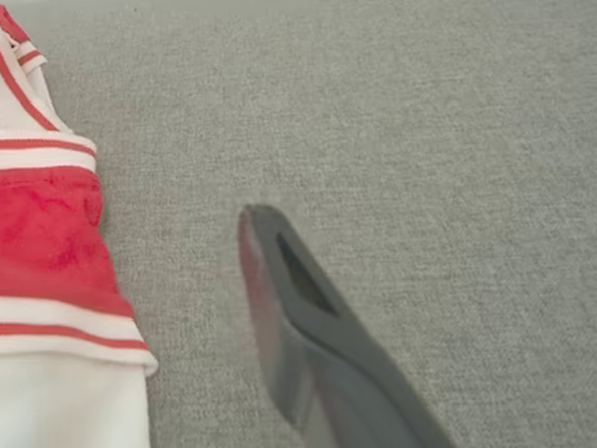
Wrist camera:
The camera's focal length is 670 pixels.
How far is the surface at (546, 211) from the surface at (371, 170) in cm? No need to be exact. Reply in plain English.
The segment joining the surface at (546, 211) and the surface at (371, 170) has a length of 5 centimeters.
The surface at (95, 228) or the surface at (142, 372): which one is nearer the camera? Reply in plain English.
In the depth comparison of the surface at (95, 228) and the surface at (142, 372), the closer one is the surface at (142, 372).
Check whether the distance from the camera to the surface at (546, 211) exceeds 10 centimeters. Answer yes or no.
yes
